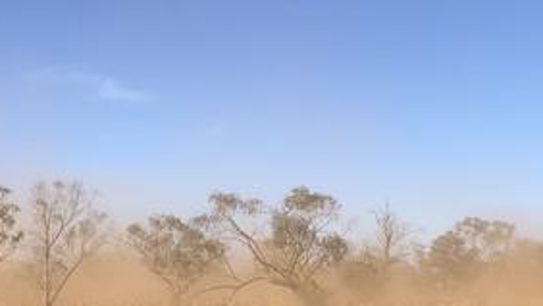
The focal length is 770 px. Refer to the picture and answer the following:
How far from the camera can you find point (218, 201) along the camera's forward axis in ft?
202

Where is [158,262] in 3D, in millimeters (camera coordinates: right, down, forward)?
(-10419, 10174, 69850)

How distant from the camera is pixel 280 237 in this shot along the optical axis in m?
61.3

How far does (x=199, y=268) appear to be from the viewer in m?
68.8

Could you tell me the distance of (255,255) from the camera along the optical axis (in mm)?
57338

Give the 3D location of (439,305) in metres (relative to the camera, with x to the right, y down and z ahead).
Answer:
(14.33, 13.18, 67.52)

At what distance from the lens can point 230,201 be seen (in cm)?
6180

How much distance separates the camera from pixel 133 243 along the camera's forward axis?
70.9 metres

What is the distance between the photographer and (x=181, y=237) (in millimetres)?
69427

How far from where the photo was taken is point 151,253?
7173 centimetres

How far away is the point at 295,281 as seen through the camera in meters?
59.8

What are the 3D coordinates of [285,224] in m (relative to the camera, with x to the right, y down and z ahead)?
(1.06, 5.70, 61.03)
